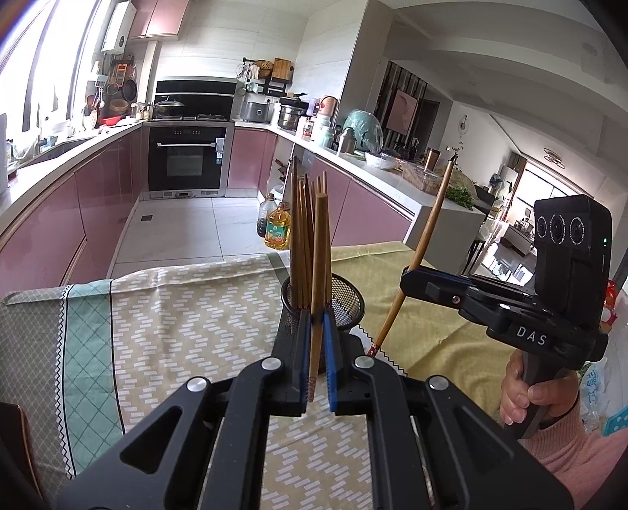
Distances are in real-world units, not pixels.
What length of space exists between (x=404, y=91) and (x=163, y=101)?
3384 mm

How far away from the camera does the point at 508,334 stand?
9.5 cm

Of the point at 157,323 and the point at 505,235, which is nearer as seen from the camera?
the point at 157,323

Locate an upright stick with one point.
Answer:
(319, 274)

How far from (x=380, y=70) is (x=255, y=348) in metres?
3.767

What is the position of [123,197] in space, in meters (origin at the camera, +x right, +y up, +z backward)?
(-1.410, 0.414, -1.320)

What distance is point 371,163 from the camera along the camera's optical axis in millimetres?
1119

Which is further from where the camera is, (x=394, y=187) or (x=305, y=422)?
(x=394, y=187)

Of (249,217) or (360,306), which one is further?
(249,217)

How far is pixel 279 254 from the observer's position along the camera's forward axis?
42.3 cm

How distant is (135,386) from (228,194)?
7.750 feet

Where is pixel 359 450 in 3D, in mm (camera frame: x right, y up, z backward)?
(46, -204, -187)

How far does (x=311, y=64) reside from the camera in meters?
1.868

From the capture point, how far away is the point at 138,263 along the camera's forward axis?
48.85 inches

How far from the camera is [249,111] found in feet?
6.659

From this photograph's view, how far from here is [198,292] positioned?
0.315m

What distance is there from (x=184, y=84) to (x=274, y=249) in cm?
196.9

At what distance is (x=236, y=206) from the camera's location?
7.166 ft
